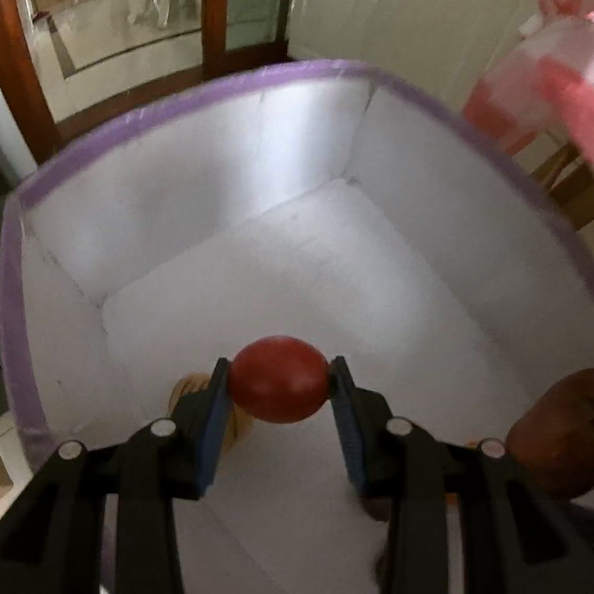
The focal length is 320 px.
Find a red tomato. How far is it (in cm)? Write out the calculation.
Location: (279, 374)
Edges: (227, 379), (328, 379)
Apparent size = 328 − 227 = 101 px
Real size ≈ 3.5 cm
Distance from the camera = focal length × real size / apparent size = 320 × 3.5 / 101 = 11.1 cm
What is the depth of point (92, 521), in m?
0.05
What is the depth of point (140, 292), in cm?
20.3
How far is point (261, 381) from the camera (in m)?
0.10
